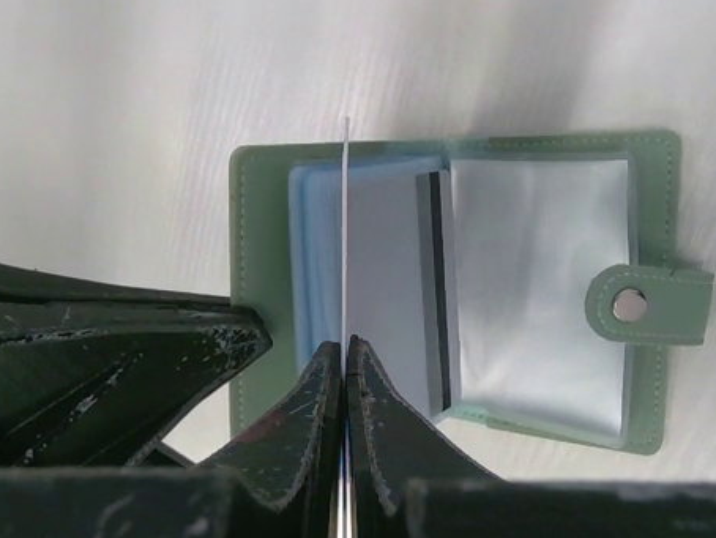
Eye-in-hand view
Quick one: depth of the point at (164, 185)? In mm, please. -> 293 mm
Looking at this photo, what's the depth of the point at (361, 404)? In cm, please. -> 10.2 cm
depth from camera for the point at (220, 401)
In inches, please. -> 11.6 in
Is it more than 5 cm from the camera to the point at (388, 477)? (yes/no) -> yes
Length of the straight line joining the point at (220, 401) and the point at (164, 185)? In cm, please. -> 10.6 cm
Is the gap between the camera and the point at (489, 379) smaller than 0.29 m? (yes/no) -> yes
